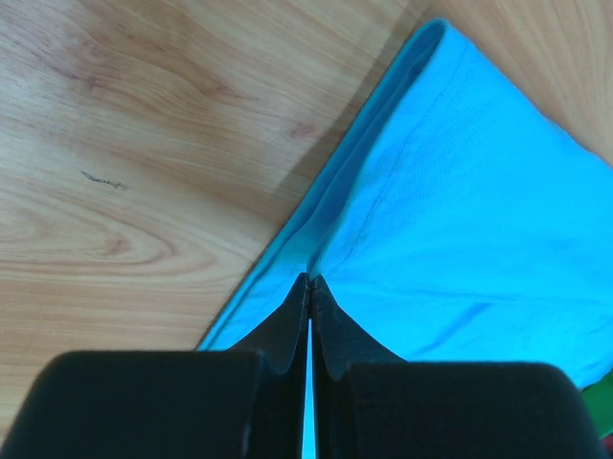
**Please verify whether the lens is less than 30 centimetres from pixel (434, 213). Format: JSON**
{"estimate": true}

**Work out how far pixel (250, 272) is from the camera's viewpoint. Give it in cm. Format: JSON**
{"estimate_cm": 16.6}

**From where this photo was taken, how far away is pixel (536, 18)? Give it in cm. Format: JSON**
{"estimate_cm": 13.9}

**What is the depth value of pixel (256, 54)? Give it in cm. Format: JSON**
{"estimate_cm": 11.1}

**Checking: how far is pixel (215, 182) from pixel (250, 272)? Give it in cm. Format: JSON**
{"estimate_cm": 4.9}

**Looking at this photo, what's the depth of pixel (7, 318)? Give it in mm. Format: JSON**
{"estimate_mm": 136}

